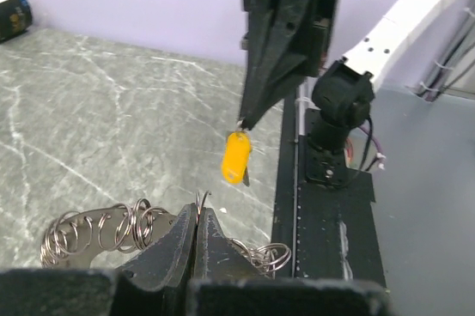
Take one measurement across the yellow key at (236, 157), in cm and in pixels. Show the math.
Real size ≈ 2.0 cm
Edges: (224, 155), (248, 160)
Apparent size = √((248 − 224)² + (160 − 155)²) = 25 px
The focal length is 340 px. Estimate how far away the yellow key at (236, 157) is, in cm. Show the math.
Distance = focal length × real size ÷ apparent size = 340 × 2.0 ÷ 25 = 27.2 cm
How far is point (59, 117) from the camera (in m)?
0.591
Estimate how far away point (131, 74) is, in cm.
71.0
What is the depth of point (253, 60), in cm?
25.4
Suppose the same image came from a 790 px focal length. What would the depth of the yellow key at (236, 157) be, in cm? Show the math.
Distance = focal length × real size ÷ apparent size = 790 × 2.0 ÷ 25 = 63.2 cm
